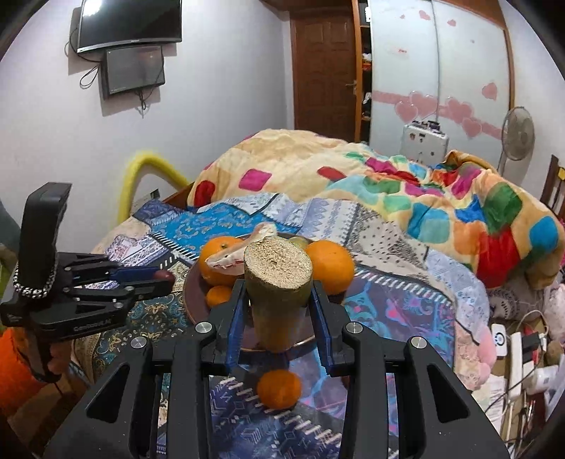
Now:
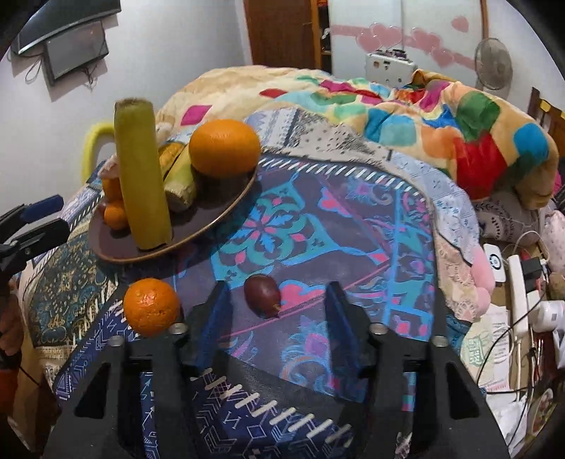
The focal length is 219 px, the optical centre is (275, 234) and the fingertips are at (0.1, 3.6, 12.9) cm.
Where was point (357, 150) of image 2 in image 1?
[407, 258]
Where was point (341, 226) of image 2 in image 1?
[400, 332]
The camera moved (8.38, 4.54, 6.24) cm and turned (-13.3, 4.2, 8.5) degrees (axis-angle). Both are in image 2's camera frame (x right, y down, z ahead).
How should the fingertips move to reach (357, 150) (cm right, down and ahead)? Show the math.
In image 1: (407, 258)
Lens distortion: too large to triangulate
Depth: about 27.0 cm
Right of the camera: about 11.2 cm
Down from the camera: about -11.5 cm
From the fingertips = (right, down, depth) - fingertips = (11.2, -11.5, 27.0) - (0.1, 3.6, 12.9) = (11.1, -15.1, 14.1) cm
Is that point where the fingertips would close? no
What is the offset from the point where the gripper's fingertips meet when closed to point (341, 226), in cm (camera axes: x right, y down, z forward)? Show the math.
In image 1: (400, 332)
Lens distortion: too large to triangulate
Depth: about 16.0 cm
Right of the camera = (x - centre x) * depth / focal length = (341 - 275) * 16.0 / 219 = 4.8 cm
Down from the camera = (y - centre y) * depth / focal length = (226 - 234) * 16.0 / 219 = -0.6 cm
From the fingertips = (right, down, depth) - fingertips = (4.8, -0.6, 16.0) - (0.1, 3.6, 12.9) = (4.7, -4.2, 3.1) cm
Is that point where the fingertips would close? no
